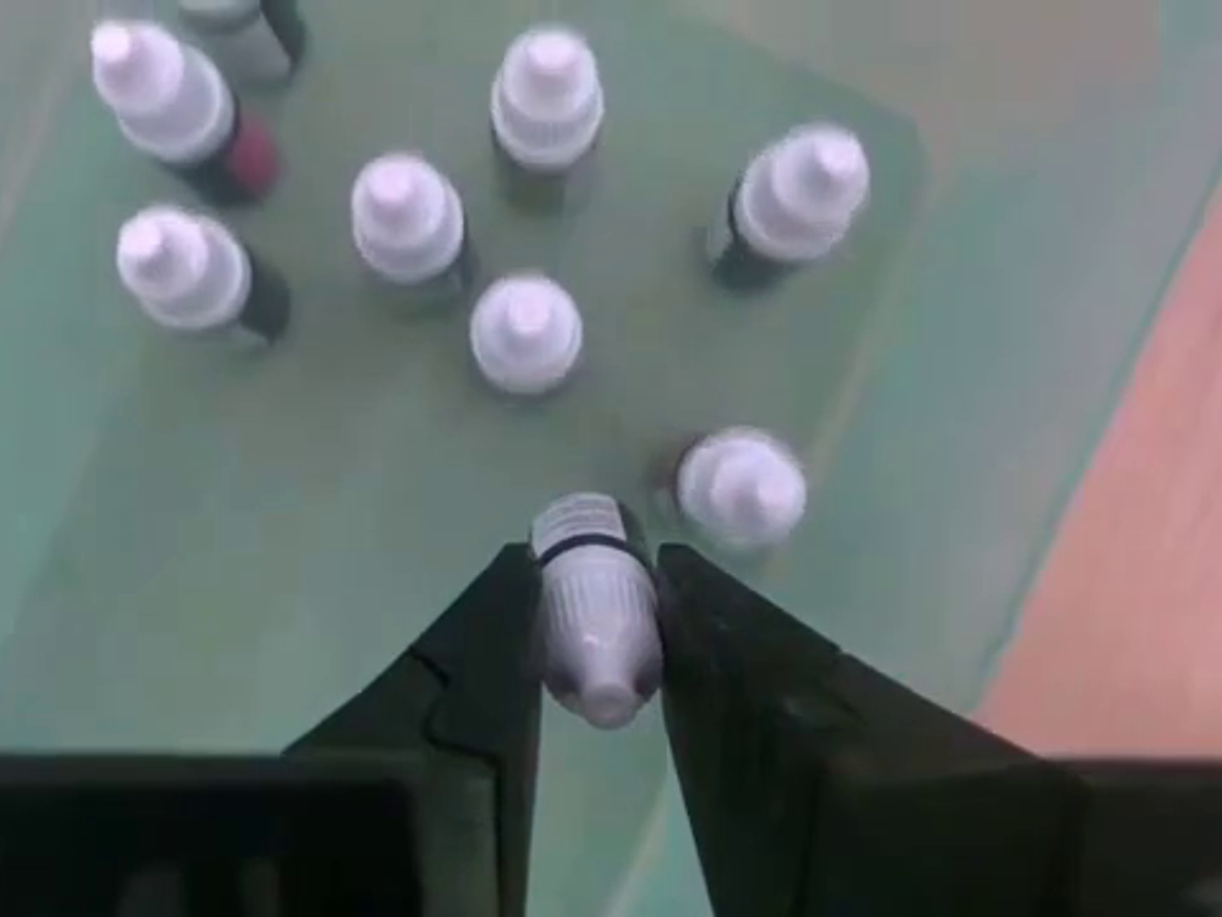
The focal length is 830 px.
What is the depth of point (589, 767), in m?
0.167
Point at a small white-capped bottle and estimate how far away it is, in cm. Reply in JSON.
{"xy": [523, 319], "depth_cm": 12.4}
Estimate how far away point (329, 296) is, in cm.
16.5
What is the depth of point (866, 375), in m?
0.165
